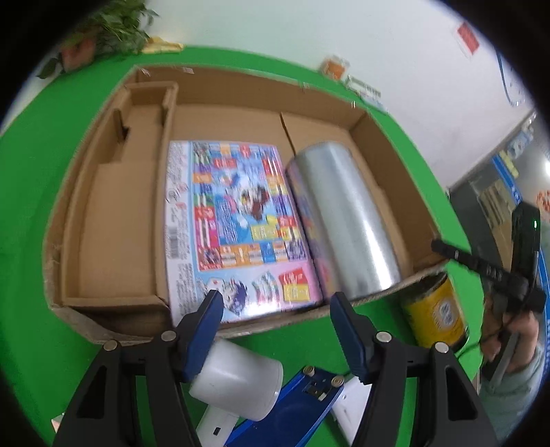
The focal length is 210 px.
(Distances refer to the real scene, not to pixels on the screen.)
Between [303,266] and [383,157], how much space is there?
0.979 ft

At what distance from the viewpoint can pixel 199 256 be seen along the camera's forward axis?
150mm

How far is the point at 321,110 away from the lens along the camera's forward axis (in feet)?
1.162

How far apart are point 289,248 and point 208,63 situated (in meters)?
0.591

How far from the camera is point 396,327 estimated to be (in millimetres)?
248

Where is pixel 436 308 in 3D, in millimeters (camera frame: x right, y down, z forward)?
(196, 88, 192)

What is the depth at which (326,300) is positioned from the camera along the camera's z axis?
6.59 inches

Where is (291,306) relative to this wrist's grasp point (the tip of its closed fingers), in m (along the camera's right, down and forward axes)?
(0.012, 0.020, 0.026)

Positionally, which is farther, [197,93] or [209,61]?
[209,61]

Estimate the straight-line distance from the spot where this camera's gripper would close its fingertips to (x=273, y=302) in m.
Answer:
0.027

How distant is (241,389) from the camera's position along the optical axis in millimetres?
108

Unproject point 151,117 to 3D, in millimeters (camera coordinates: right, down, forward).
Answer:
(-151, -143, 194)

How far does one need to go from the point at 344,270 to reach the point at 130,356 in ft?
0.519

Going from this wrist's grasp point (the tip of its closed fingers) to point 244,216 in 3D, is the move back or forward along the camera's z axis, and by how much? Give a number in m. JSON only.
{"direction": "forward", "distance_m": 0.053}

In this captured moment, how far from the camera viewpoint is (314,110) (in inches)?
13.95

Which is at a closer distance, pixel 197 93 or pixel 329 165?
pixel 329 165

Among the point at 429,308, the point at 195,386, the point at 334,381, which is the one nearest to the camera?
the point at 195,386

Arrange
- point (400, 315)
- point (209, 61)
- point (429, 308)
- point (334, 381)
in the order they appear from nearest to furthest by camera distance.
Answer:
point (334, 381), point (429, 308), point (400, 315), point (209, 61)

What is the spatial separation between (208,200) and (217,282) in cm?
7.4

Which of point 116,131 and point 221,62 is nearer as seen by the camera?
point 116,131

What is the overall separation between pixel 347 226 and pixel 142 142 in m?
0.220

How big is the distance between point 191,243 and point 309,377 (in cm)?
15.9

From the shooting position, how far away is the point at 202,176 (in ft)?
0.617

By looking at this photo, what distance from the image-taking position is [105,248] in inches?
4.60

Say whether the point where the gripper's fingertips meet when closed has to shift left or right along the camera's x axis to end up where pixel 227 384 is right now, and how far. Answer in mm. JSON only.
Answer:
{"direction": "left", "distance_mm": 31}

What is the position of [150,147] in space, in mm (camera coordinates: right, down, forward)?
(-126, -89, 172)

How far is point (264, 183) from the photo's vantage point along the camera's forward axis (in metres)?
0.212
